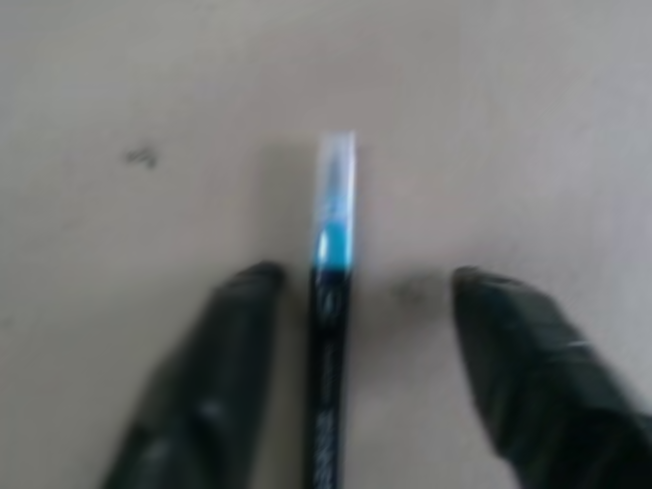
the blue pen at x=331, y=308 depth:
9.7 centimetres.
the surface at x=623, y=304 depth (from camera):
10.8 centimetres.
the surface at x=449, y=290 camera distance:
10.9 centimetres.
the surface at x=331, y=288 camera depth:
9.7 centimetres.
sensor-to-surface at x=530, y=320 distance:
6.9 centimetres.
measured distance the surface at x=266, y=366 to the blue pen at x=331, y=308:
2.0 centimetres.
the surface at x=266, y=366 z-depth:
8.7 centimetres.
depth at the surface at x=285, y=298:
11.0 centimetres.
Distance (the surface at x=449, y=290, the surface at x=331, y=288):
3.4 centimetres.
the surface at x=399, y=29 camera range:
12.1 centimetres.
